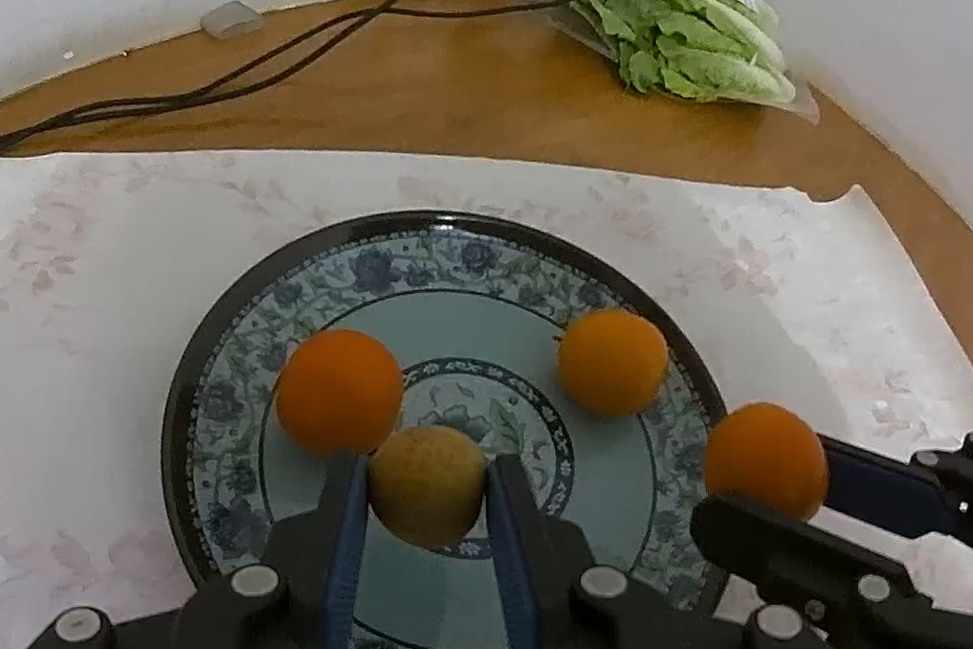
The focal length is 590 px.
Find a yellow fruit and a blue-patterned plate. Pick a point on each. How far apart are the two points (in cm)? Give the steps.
Yellow fruit: at (426, 470), depth ≈ 11.3 cm
Blue-patterned plate: at (474, 302), depth ≈ 21.1 cm
Gap across the image ≈ 4.0 cm
Depth gap = 21.1 − 11.3 = 9.8 cm
Total distance = √(gap across the image² + depth gap²) = √(4.0² + 9.8²) = 10.6 cm
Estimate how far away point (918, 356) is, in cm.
23.8
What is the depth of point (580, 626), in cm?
7.3
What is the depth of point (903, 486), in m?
0.106
